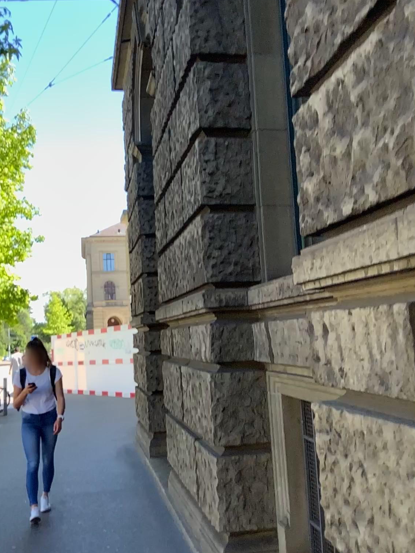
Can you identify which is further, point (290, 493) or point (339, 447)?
point (290, 493)

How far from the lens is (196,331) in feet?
13.0

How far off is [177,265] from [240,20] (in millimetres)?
1876

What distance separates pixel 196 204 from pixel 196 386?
4.00ft

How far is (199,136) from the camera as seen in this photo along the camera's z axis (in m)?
3.88

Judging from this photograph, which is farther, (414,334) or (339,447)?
(339,447)

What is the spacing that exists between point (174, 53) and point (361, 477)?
3639 mm

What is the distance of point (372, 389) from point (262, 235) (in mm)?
2251

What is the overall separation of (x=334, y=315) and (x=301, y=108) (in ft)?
2.42

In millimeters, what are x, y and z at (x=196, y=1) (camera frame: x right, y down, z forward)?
(-74, -1899, 4013)

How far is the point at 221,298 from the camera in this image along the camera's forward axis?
3761mm

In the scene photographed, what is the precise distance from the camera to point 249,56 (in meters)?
3.90

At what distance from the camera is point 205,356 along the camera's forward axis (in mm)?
3787

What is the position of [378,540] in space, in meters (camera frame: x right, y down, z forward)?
(0.46, 0.72, 1.59)

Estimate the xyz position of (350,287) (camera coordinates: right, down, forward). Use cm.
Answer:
(44, 3, 179)

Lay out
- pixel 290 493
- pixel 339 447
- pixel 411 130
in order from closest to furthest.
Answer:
pixel 411 130 < pixel 339 447 < pixel 290 493

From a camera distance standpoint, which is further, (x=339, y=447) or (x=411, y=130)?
(x=339, y=447)

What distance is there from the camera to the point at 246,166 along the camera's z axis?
3.85 meters

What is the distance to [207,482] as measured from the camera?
3.78 m

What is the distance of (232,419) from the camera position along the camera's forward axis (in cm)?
367

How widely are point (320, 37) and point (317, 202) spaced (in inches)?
20.5

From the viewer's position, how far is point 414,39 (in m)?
1.33

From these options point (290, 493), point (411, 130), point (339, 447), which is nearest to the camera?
point (411, 130)
